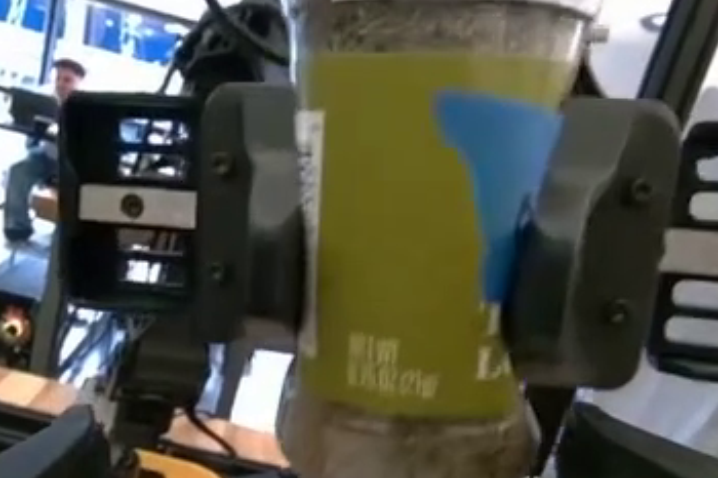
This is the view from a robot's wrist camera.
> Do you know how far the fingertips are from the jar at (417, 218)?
0.041 meters
